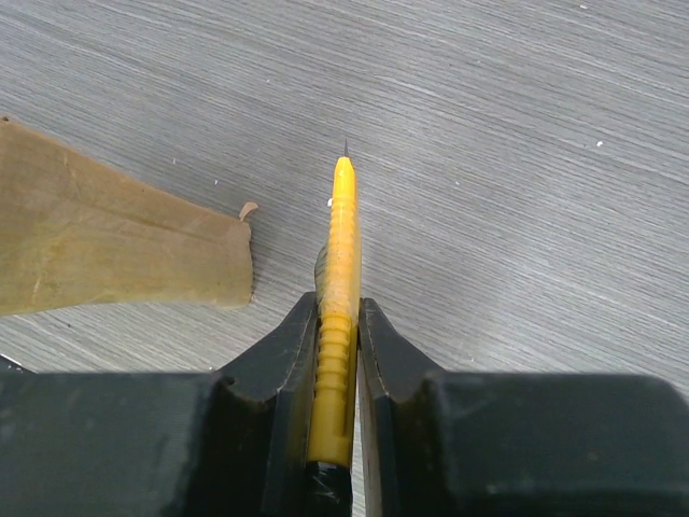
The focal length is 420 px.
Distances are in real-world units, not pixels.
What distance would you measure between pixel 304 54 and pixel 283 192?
0.097 m

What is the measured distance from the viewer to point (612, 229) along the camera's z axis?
25.6 cm

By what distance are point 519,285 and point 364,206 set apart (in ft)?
0.357

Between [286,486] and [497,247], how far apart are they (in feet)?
0.741

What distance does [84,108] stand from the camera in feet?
0.989

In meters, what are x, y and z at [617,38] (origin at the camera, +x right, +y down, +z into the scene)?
(0.172, -0.140, 0.265)

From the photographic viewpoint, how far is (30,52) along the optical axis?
0.310 metres

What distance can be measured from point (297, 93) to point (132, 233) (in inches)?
6.71

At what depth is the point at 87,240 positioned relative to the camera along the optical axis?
0.135m

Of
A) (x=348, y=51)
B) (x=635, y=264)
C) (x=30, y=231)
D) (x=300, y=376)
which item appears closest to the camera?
(x=300, y=376)

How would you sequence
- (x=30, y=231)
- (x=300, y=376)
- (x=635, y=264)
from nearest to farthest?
(x=300, y=376) → (x=30, y=231) → (x=635, y=264)

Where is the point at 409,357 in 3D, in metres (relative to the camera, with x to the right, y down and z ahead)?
(0.014, 0.021, 0.090)

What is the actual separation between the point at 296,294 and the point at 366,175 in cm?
9.0

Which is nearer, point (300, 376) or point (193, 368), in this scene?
point (300, 376)

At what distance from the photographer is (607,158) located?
0.260 meters

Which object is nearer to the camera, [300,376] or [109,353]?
[300,376]

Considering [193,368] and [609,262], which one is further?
[193,368]

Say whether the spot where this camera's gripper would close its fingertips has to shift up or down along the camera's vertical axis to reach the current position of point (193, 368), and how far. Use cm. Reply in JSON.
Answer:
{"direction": "down", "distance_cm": 5.5}

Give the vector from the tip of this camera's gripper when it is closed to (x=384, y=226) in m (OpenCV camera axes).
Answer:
(0.028, -0.038, 0.122)

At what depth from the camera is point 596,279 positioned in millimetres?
255

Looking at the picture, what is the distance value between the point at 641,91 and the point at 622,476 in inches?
12.14

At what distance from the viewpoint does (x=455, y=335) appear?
10.28 inches

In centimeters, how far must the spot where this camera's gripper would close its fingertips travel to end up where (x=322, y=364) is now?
4.5

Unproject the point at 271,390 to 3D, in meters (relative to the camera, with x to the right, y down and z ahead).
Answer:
(-0.012, 0.022, 0.069)

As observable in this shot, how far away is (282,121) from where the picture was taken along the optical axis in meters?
0.285

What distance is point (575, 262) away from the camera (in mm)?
257

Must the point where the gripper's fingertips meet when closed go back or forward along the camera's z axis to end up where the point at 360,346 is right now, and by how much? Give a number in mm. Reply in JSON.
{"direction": "back", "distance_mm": 44}
